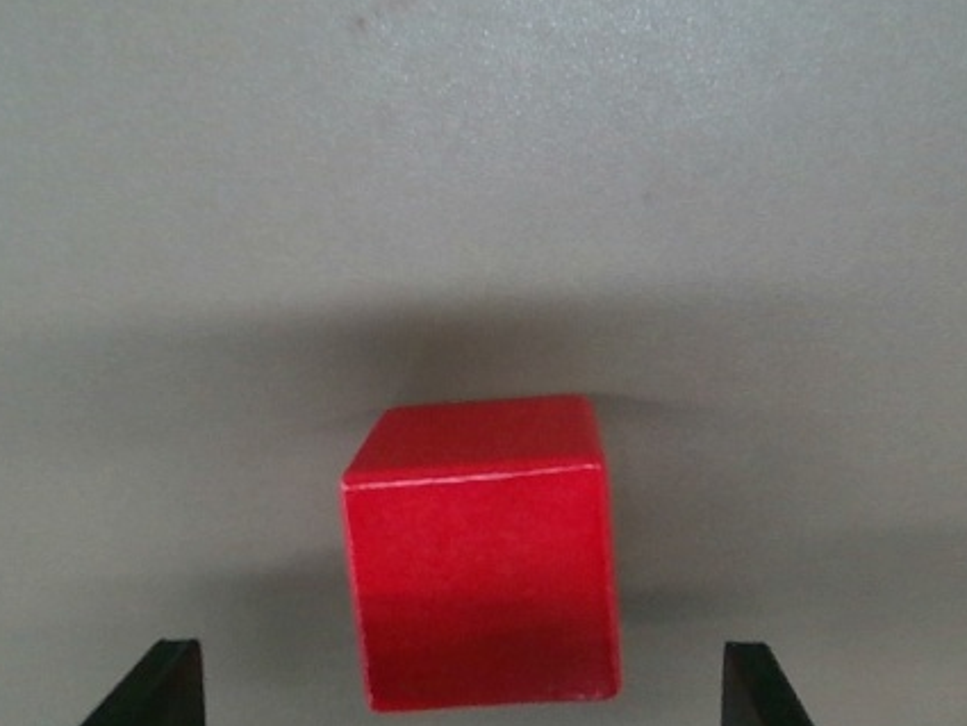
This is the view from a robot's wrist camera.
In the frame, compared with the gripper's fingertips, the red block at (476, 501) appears higher.
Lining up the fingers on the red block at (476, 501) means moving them 0 centimeters right and 3 centimeters up.
